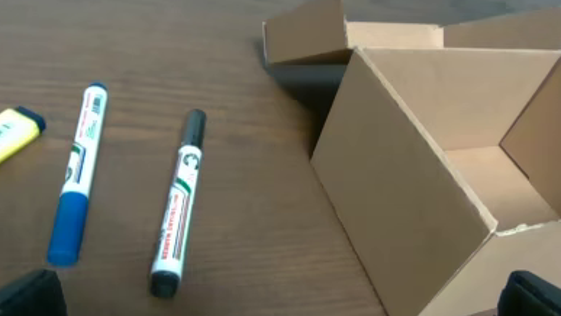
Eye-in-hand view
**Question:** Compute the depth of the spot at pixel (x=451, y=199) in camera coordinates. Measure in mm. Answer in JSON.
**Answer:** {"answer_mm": 207}

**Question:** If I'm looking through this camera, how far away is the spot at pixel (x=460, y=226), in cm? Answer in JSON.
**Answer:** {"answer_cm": 20.6}

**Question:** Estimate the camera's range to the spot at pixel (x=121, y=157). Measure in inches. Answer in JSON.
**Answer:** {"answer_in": 12.0}

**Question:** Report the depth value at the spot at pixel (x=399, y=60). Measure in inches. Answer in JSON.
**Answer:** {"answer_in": 12.0}

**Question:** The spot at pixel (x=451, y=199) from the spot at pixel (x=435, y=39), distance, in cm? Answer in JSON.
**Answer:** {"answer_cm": 27.4}

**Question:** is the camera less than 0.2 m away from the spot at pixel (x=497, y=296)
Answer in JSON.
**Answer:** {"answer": false}

